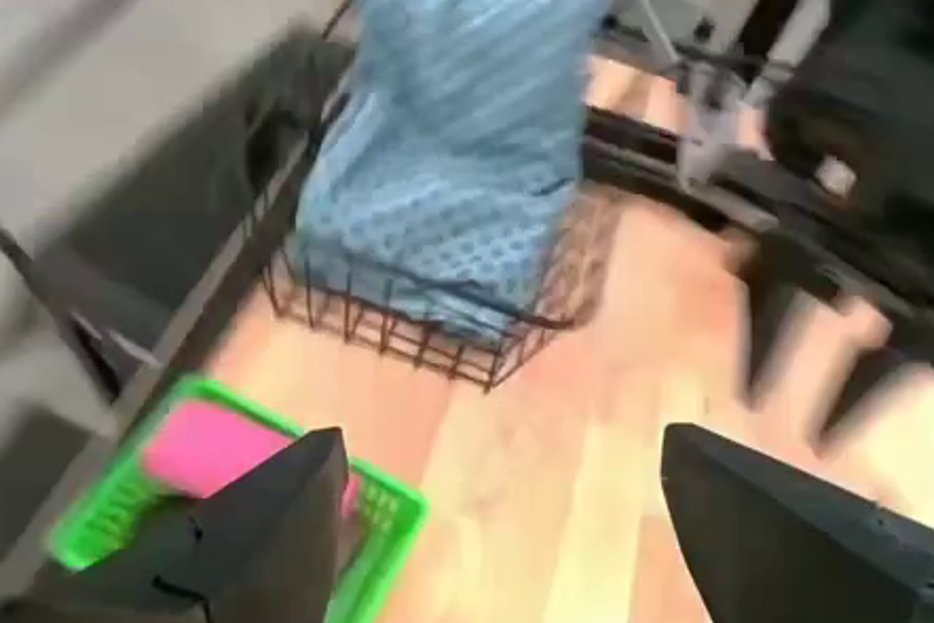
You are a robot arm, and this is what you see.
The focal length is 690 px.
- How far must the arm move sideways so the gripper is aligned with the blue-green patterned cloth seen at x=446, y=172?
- left 0.4 inches
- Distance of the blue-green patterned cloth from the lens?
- about 19.2 inches
